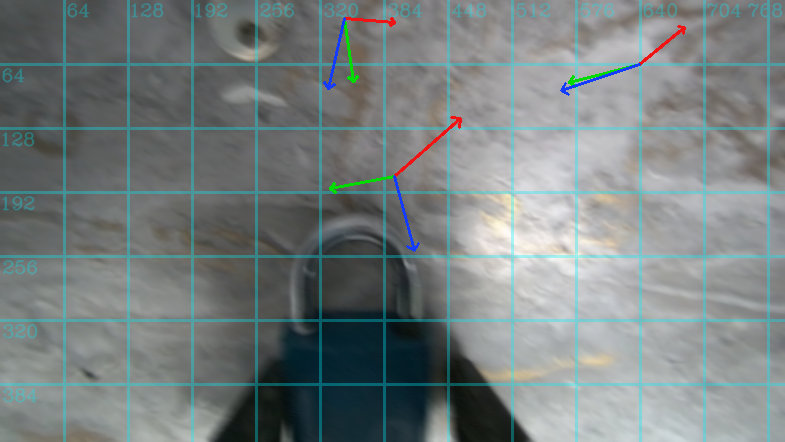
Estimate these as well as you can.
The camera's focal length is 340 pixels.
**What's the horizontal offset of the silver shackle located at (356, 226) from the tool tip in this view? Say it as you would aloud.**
Left: three millimetres.

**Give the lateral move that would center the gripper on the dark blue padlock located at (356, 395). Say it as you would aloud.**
Left: three millimetres.

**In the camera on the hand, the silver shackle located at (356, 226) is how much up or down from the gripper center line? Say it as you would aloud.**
Up: forty-four millimetres.

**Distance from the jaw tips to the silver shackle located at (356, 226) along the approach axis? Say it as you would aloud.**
Eight millimetres.

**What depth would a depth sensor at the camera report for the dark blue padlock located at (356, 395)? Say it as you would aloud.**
Eighty millimetres.

